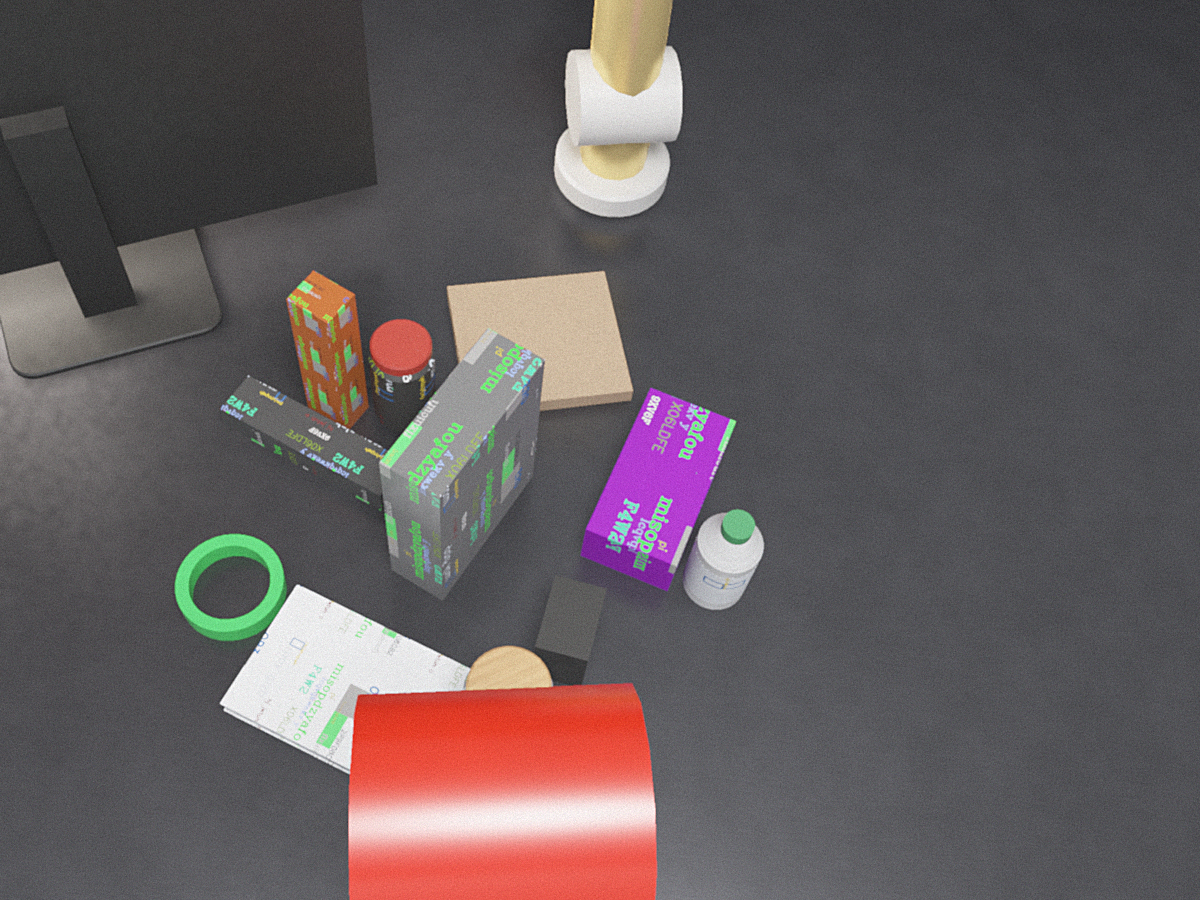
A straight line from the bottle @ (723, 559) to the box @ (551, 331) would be 0.350 m long.
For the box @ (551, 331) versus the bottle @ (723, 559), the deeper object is the box.
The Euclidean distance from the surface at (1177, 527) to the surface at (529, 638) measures 0.711 m.
